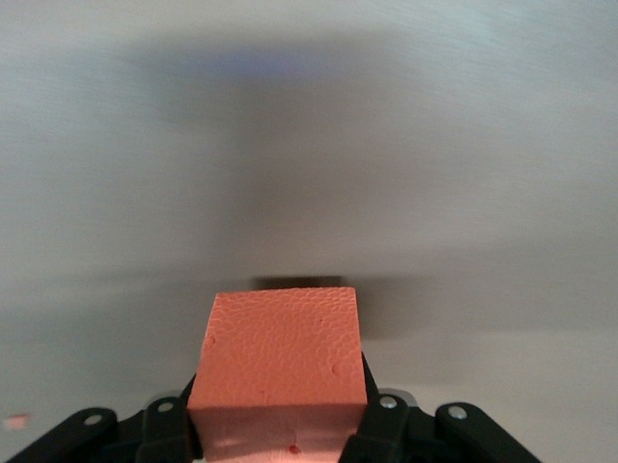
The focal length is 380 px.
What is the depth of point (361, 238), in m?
0.16
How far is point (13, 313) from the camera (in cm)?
19.8
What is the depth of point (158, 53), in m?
0.14
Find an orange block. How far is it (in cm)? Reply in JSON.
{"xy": [277, 394], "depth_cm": 11.5}
